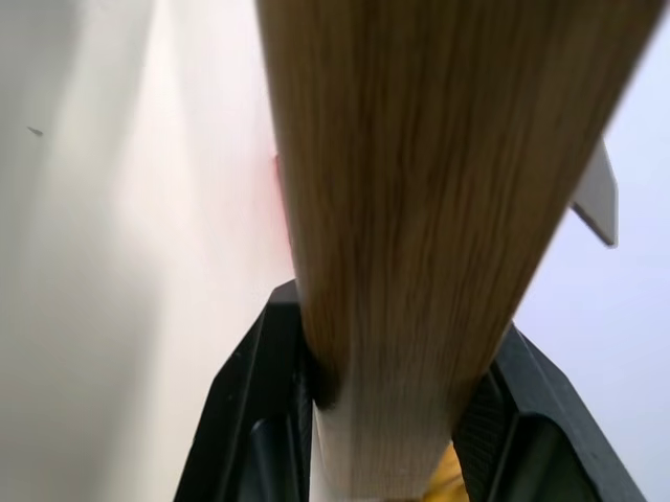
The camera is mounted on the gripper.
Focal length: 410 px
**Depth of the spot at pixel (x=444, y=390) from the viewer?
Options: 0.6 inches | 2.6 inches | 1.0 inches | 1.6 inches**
2.6 inches

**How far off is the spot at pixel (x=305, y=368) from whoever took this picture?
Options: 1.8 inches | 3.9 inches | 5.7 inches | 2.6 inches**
2.6 inches

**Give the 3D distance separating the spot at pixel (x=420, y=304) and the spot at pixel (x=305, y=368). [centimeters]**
2.4 centimeters

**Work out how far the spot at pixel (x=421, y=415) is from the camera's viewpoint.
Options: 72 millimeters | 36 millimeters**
72 millimeters

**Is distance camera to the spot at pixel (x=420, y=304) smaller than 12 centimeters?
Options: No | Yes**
Yes

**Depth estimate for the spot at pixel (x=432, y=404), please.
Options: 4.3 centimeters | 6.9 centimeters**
6.9 centimeters

